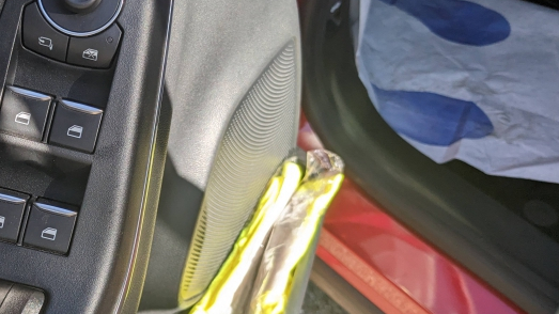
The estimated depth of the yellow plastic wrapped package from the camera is 65.7 centimetres.
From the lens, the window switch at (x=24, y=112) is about 46.1 centimetres away.
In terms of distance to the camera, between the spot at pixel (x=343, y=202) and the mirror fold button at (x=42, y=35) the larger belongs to the spot at pixel (x=343, y=202).
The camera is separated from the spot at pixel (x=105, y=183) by 45.9 centimetres.
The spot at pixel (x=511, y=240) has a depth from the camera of 65.6 centimetres.
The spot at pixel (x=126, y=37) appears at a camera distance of 46.5 centimetres.
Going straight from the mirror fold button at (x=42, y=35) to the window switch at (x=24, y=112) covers 4.1 centimetres.
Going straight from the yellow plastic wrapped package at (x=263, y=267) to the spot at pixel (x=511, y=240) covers 18.5 centimetres.
